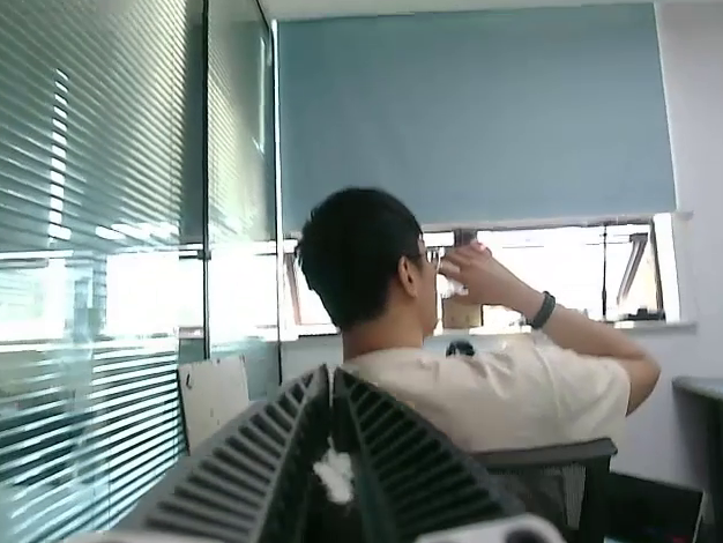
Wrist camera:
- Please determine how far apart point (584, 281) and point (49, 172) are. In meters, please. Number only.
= 2.23
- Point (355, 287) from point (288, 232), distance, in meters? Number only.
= 1.51
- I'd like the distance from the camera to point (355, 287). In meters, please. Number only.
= 0.82
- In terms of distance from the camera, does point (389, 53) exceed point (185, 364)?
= Yes
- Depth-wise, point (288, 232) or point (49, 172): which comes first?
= point (49, 172)
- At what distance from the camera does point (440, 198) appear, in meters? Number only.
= 2.28
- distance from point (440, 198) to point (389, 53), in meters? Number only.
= 0.67
